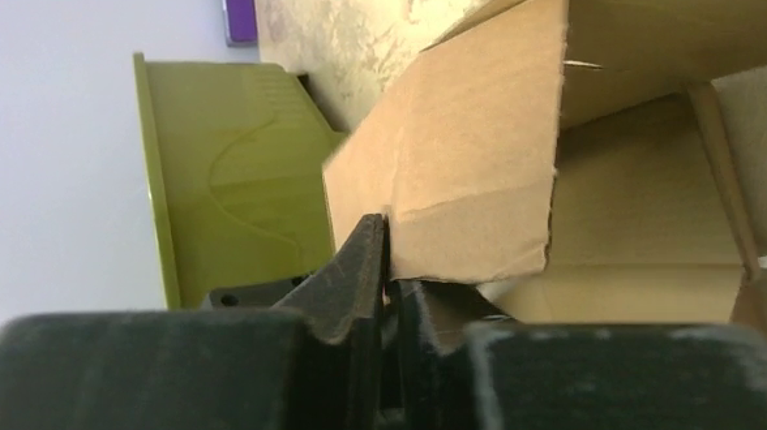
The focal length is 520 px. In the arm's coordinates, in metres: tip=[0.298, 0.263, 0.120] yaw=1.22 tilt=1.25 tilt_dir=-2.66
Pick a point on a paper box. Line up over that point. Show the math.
Paper box: pixel (548, 147)
Where the gripper would land: (639, 193)
Offset right in the picture ~ 0.059 m, ignoring height (the point only appears left of the landing spot because of the viewpoint)
Offset up in the picture ~ 0.031 m
Picture right, in the arm's axes = (cos(yaw), sin(yaw)) = (cos(1.22), sin(1.22)) = (0.344, 0.939)
Picture up, in the arm's axes = (-sin(yaw), cos(yaw)) = (-0.939, 0.344)
Move = offset right * picture right + offset up * picture up = 0.059 * (0.344, 0.939) + 0.031 * (-0.939, 0.344) = (-0.009, 0.066) m
Goal = tip + move = (0.298, 0.263) + (-0.009, 0.066) = (0.289, 0.329) m
Distance to move = sqrt((-0.009)**2 + 0.066**2) = 0.067 m
Lined up already (within 0.02 m)? 0.067 >= 0.02, so no
